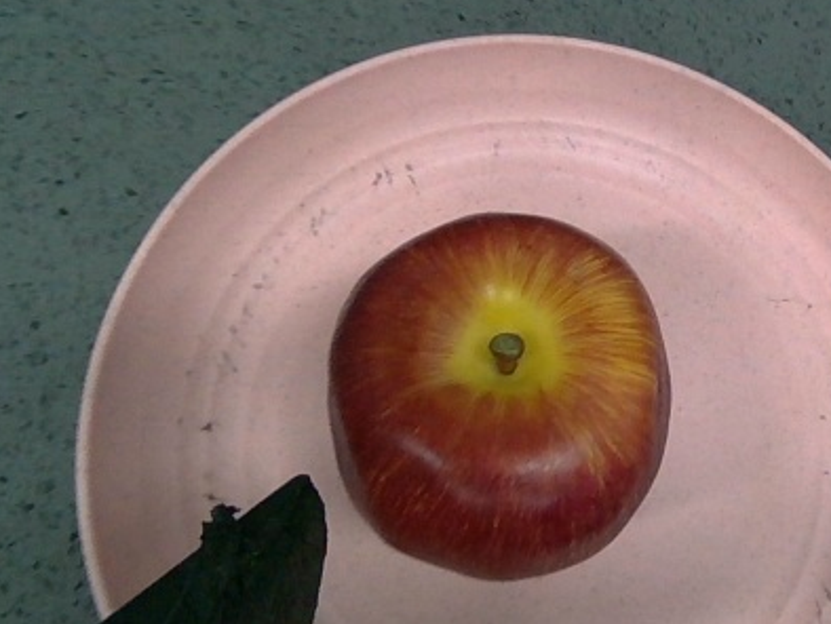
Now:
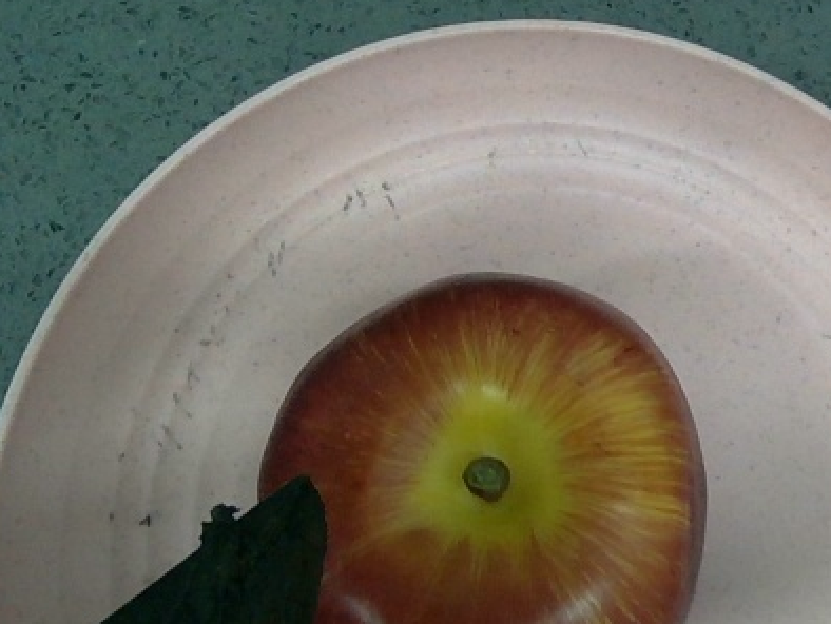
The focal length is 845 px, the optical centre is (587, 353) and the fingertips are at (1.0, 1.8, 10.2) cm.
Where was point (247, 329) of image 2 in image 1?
[293, 277]
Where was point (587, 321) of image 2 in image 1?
[581, 242]
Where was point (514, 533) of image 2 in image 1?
[527, 388]
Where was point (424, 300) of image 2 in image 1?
[458, 224]
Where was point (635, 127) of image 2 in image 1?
[615, 126]
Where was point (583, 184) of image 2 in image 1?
[571, 172]
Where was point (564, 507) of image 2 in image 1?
[564, 368]
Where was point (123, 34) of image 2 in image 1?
[190, 40]
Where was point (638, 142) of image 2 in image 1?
[617, 139]
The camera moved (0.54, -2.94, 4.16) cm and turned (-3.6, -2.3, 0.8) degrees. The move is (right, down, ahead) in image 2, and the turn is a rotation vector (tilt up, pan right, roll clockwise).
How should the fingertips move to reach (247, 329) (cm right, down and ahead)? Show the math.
Same point in image 1: (293, 277)
Lens distortion: small
Corrected for the turn = (293, 277) rotated by (3.6, 2.3, -0.8) degrees = (327, 228)
Shift in y = 228 - 329 = -101 px
Pixels from centre = 228 - 353 = -125 px
Depth = (focal length × move down - pixels from centre × move ahead) / shift = (845 × (-2.94) - (-125) × 4.16) / (-101) = (-2484.3 - (-520)) / (-101) = -1964.3 / (-101) = 19.4 cm
Right of the camera = (x - centre x) × depth / focal length = (247 - 587) × 19.4 / 845 = -7.8 cm
Down from the camera = (y - centre y) × depth / focal length = (329 - 353) × 19.4 / 845 = -0.6 cm
Offset = (right, down, depth) - fingertips = (-7.8, -0.6, 19.4) - (1.0, 1.8, 10.2) = (-8.8, -2.4, 9.2) cm
Would the fingertips close on that exact spot? no
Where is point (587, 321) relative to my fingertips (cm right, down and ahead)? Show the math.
Same point in image 1: (581, 242)
Lens distortion: small
Corrected for the turn = (581, 242) rotated by (3.6, 2.3, -0.8) degrees = (613, 187)
Shift in y = 187 - 321 = -134 px
Pixels from centre = 187 - 353 = -166 px
Depth = (focal length × move down - pixels from centre × move ahead) / shift = (845 × (-2.94) - (-166) × 4.16) / (-134) = (-2484.3 - (-690.56)) / (-134) = -1793.74 / (-134) = 13.4 cm
Right of the camera = (x - centre x) × depth / focal length = (587 - 587) × 13.4 / 845 = 0.0 cm
Down from the camera = (y - centre y) × depth / focal length = (321 - 353) × 13.4 / 845 = -0.5 cm
Offset = (right, down, depth) - fingertips = (0.0, -0.5, 13.4) - (1.0, 1.8, 10.2) = (-1.0, -2.3, 3.2) cm
Would the fingertips close on that exact spot? no
